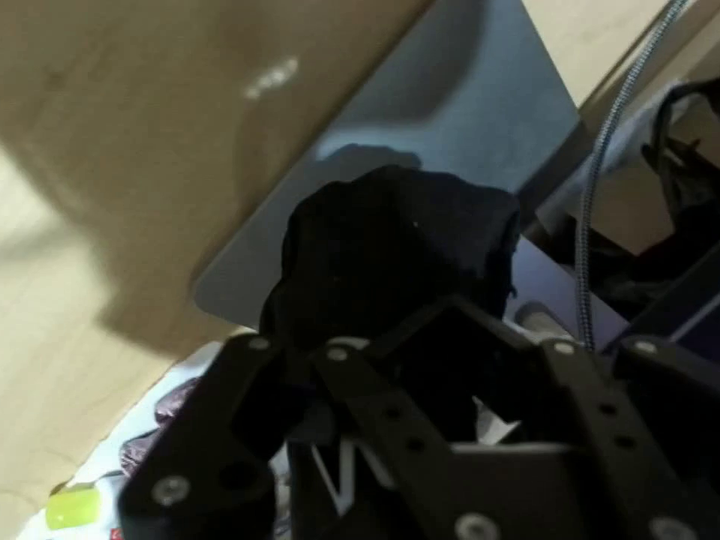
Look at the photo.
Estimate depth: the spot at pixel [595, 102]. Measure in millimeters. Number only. 369
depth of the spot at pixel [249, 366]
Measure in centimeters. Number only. 11.5
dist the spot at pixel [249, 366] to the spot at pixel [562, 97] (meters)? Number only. 0.305
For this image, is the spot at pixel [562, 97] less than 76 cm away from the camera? yep
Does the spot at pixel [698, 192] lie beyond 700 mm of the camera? nope
